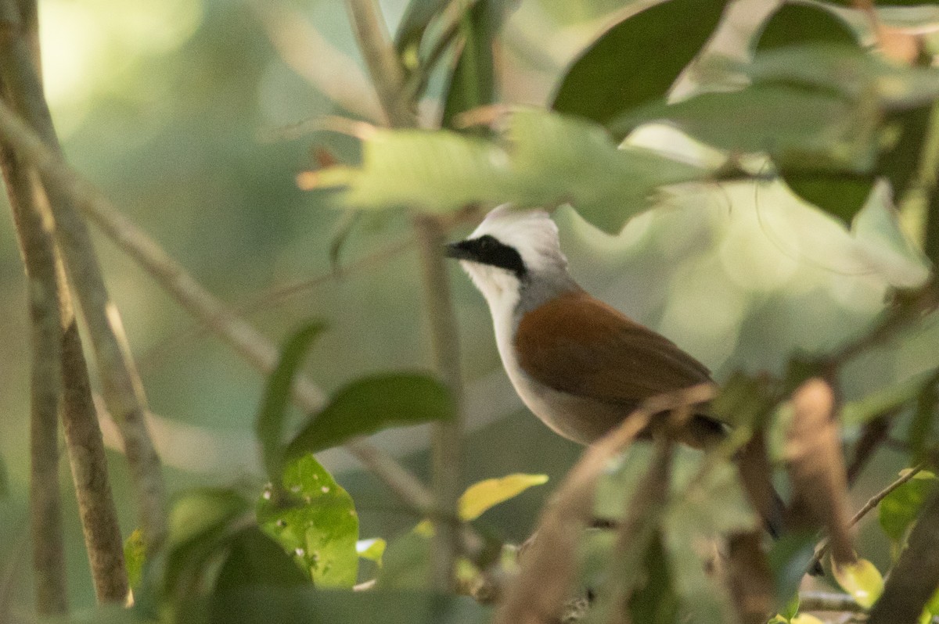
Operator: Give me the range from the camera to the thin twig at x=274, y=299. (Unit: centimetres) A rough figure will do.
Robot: Around 111 centimetres.
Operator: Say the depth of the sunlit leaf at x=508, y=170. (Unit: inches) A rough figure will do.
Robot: Around 35 inches.
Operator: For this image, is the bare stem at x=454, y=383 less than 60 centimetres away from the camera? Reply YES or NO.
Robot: NO.
